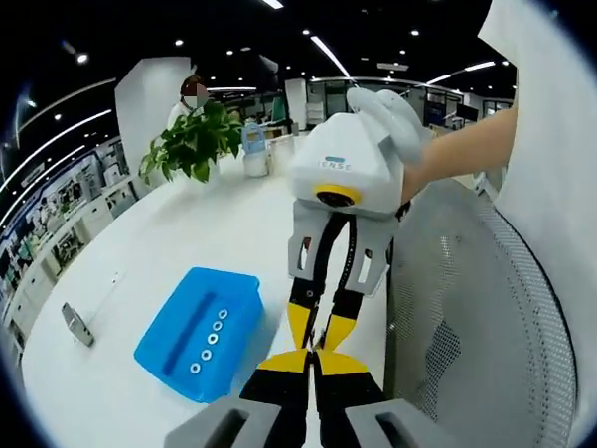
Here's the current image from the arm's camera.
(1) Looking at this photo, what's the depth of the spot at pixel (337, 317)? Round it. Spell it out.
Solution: Fifteen centimetres.
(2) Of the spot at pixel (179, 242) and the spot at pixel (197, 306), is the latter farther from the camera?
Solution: No.
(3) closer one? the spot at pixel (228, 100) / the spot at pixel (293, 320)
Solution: The spot at pixel (293, 320).
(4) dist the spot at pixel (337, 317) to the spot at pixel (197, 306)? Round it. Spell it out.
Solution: Twenty-three centimetres.
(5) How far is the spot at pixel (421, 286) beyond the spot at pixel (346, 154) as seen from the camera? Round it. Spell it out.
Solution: Fourteen centimetres.
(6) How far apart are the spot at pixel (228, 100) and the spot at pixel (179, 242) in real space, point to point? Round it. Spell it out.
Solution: Four hundred ninety-seven centimetres.
